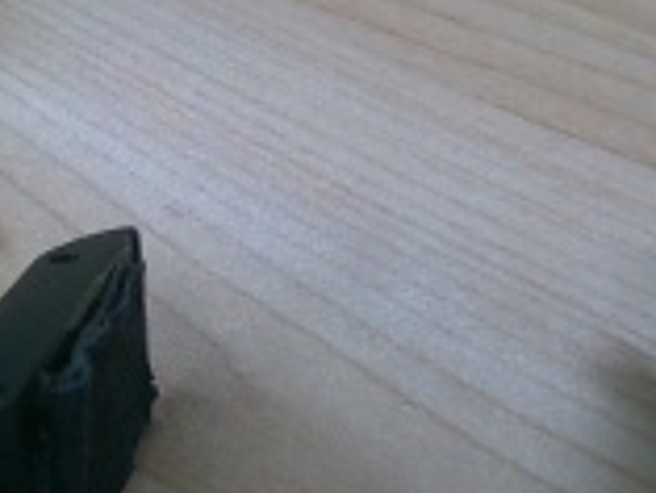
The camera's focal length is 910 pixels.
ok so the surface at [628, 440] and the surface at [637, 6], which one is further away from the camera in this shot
The surface at [637, 6]
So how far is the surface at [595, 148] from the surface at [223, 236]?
About 53 mm
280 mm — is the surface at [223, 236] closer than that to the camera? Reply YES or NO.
YES
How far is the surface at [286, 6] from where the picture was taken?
About 140 mm
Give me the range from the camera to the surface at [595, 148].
About 126 mm
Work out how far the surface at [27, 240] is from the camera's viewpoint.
About 120 mm
